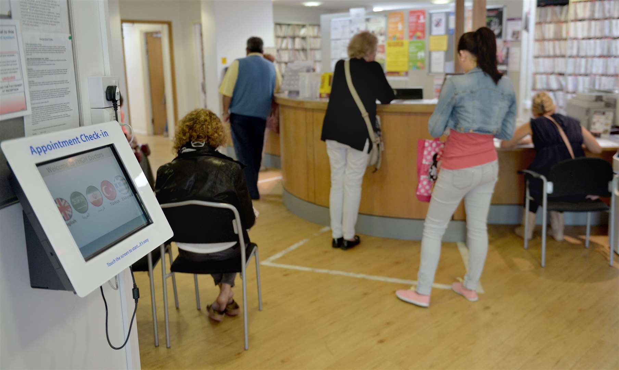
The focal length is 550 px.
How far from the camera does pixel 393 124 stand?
418cm

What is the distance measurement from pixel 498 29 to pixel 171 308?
5.43 metres

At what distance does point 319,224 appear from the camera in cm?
480

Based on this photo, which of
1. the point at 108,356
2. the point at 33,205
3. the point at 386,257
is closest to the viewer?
the point at 33,205

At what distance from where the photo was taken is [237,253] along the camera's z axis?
2.81 m

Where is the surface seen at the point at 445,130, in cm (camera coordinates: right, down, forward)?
(77, -31, 309)

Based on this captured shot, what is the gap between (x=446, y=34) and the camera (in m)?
7.19

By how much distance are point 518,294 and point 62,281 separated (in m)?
2.78

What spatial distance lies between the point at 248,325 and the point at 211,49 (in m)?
6.05

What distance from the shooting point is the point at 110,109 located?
6.35ft

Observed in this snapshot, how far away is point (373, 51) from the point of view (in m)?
3.78

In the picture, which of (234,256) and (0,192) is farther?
(234,256)

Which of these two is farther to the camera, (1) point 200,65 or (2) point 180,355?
(1) point 200,65

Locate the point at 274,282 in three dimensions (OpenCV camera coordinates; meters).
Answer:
(-0.23, 0.64, 3.61)

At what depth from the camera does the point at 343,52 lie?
9203mm

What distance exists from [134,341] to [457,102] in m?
1.93

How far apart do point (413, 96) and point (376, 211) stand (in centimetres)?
96

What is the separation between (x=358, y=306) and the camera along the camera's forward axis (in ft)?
10.7

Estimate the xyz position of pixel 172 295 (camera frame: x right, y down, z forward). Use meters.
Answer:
(-0.86, 0.69, 3.46)

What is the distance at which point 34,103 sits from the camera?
5.36 ft

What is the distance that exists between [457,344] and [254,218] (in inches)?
48.0

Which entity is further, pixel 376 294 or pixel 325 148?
pixel 325 148

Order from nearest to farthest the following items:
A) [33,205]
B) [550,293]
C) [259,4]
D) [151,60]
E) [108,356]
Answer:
[33,205]
[108,356]
[550,293]
[259,4]
[151,60]
